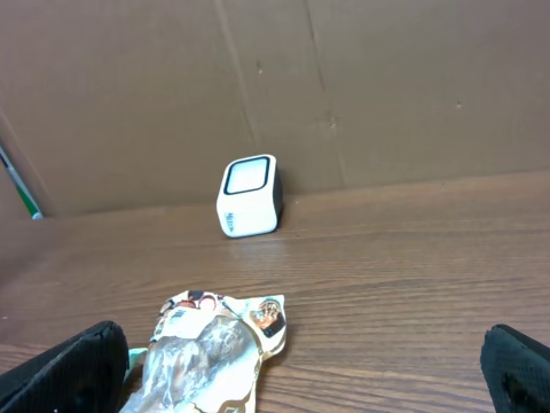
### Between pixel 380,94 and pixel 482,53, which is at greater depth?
Pixel 380,94.

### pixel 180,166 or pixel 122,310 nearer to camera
Pixel 122,310.

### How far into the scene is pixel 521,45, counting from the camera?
About 45.5 centimeters.

